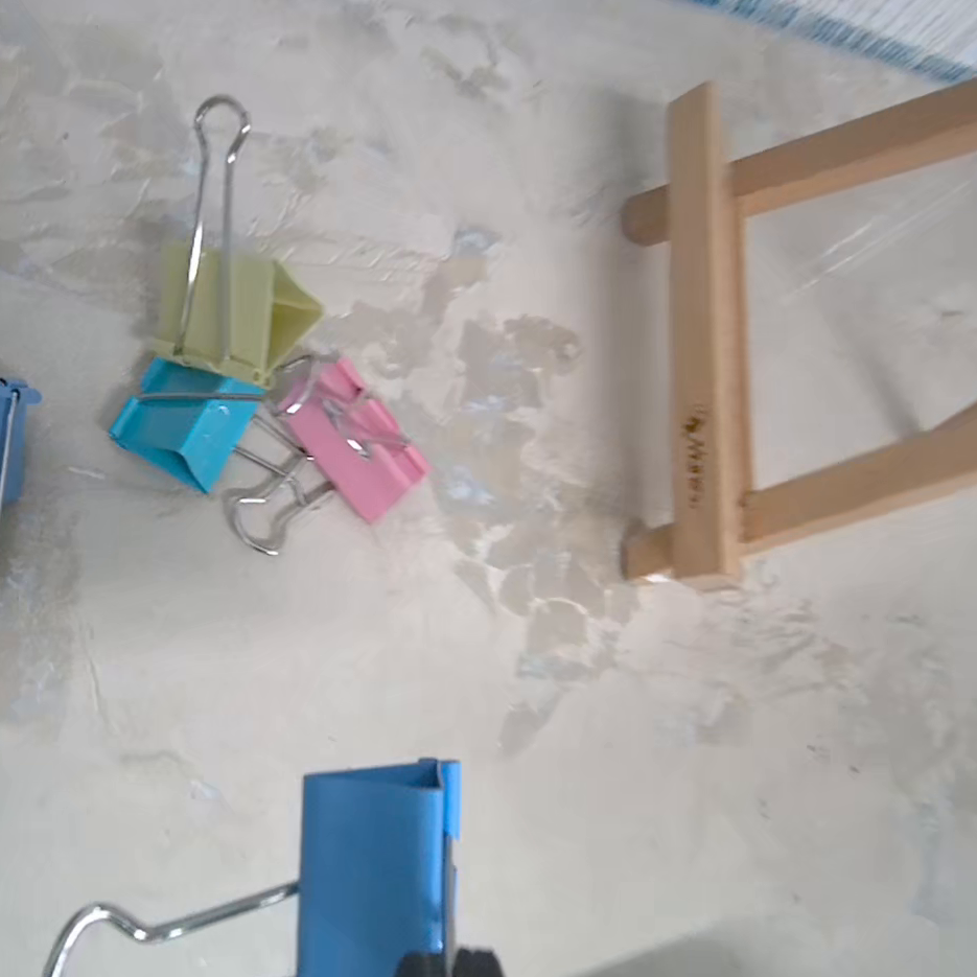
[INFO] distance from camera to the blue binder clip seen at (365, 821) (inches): 4
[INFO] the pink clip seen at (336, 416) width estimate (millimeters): 32
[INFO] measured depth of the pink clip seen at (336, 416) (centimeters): 24
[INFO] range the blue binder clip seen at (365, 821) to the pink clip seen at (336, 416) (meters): 0.16
